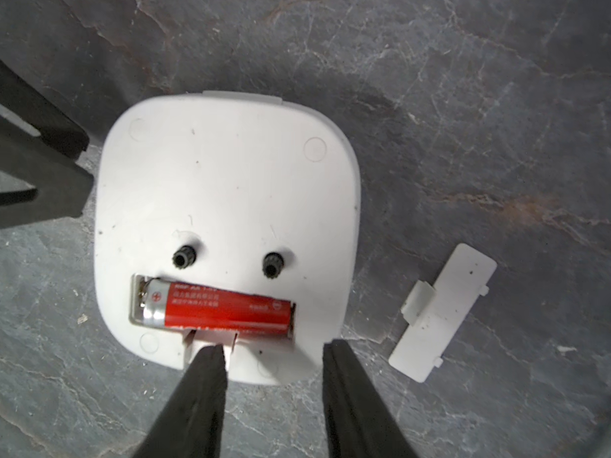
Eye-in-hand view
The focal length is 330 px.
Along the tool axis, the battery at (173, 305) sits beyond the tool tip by 2.2 centimetres.
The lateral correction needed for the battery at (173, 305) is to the left.
